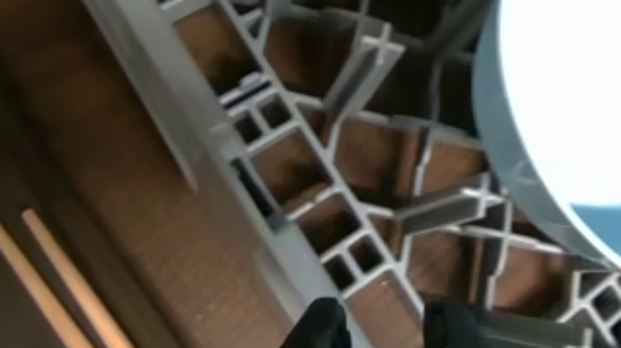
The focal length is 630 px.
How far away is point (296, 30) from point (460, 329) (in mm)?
205

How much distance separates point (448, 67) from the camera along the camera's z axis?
0.273m

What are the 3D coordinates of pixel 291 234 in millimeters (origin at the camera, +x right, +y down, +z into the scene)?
(-4, 15, 164)

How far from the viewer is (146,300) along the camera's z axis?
9.83 inches

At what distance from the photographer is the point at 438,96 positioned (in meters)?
0.272

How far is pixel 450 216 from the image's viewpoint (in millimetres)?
233

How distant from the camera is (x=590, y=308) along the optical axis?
0.843ft

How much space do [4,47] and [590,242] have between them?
0.230 m

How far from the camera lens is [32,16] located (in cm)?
26.4

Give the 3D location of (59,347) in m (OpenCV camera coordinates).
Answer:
(-0.088, 0.061, 0.244)

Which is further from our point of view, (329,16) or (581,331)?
(329,16)

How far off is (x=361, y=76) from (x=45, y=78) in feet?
0.432

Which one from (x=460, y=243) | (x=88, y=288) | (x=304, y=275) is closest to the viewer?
(x=304, y=275)

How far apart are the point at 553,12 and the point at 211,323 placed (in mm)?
169

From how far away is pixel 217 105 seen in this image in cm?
16.8

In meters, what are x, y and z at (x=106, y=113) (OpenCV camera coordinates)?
(-0.080, -0.025, 0.261)

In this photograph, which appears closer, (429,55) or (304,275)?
(304,275)

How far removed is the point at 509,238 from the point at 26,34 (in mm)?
209

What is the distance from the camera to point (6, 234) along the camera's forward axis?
0.247 m

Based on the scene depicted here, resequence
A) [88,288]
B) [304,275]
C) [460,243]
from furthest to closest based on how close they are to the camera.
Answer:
[460,243], [88,288], [304,275]

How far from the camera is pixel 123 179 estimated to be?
258mm

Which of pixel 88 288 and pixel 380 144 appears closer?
pixel 88 288

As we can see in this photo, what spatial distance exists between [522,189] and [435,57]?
12.5cm
